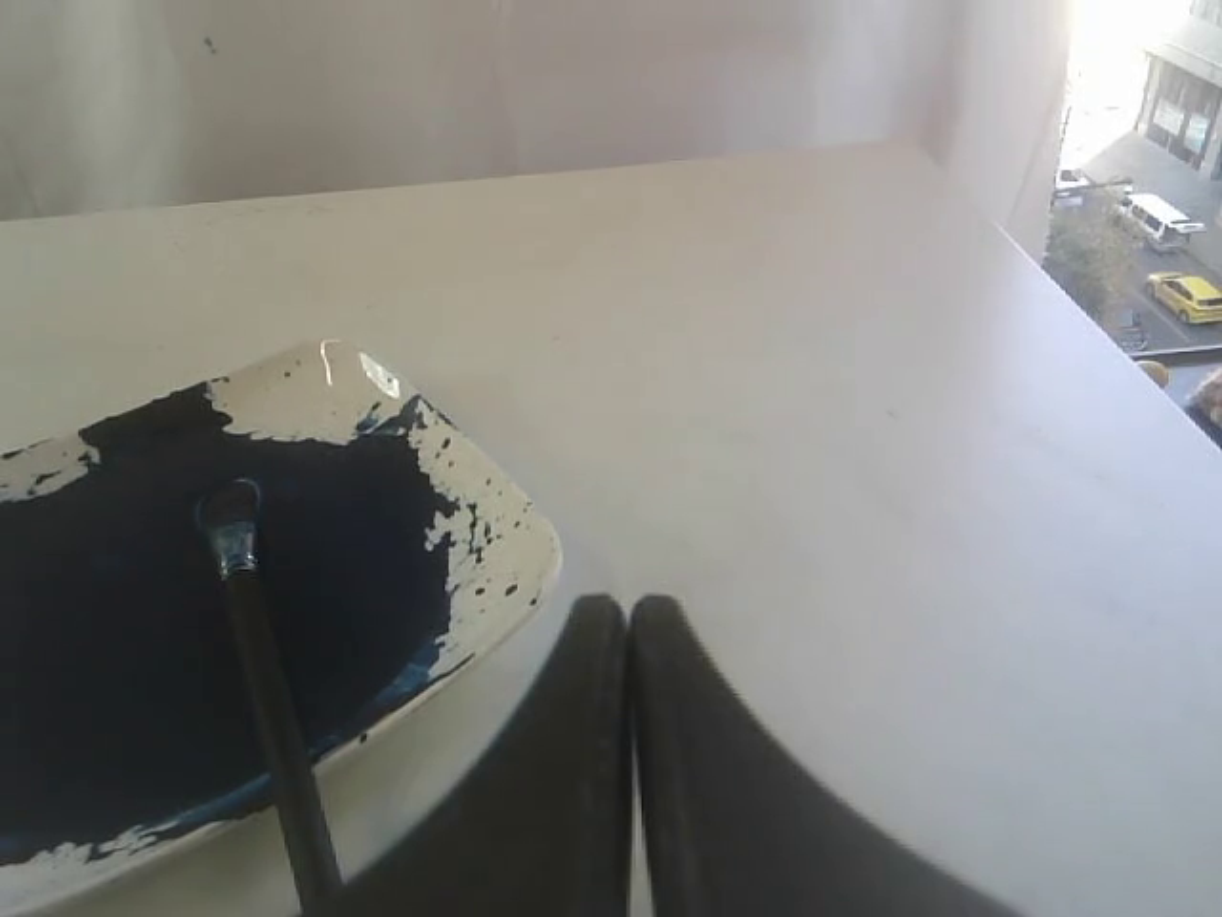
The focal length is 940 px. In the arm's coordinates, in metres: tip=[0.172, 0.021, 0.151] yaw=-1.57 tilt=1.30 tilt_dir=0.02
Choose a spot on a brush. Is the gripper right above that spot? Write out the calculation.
Brush: at (258, 660)
Where the gripper would land: below the picture
Offset right in the picture ≈ -0.130 m
Offset up in the picture ≈ 0.140 m
Picture right, in the arm's axes = (cos(yaw), sin(yaw)) = (cos(-1.57), sin(-1.57)) = (0.001, -1.000)
Picture up, in the arm's axes = (-sin(yaw), cos(yaw)) = (1.000, 0.001)
Move = offset right × picture right + offset up × picture up = -0.130 × (0.001, -1.000) + 0.140 × (1.000, 0.001) = (0.140, 0.130) m
Target = tip + move = (0.172, 0.021) + (0.140, 0.130) = (0.312, 0.151) m
Distance to move = √(0.140² + 0.130²) = 0.191 m
Lined up (within 0.02 m)? 0.191 ≥ 0.02, so no
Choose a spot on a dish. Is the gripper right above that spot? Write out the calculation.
Dish: at (512, 545)
Where the gripper would land: below the picture
Offset right in the picture ≈ -0.044 m
Offset up in the picture ≈ 0.177 m
Picture right, in the arm's axes = (cos(yaw), sin(yaw)) = (cos(-1.57), sin(-1.57)) = (0.001, -1.000)
Picture up, in the arm's axes = (-sin(yaw), cos(yaw)) = (1.000, 0.001)
Move = offset right × picture right + offset up × picture up = -0.044 × (0.001, -1.000) + 0.177 × (1.000, 0.001) = (0.177, 0.044) m
Target = tip + move = (0.172, 0.021) + (0.177, 0.044) = (0.349, 0.065) m
Distance to move = √(0.177² + 0.044²) = 0.182 m
Lined up (within 0.02 m)? 0.182 ≥ 0.02, so no
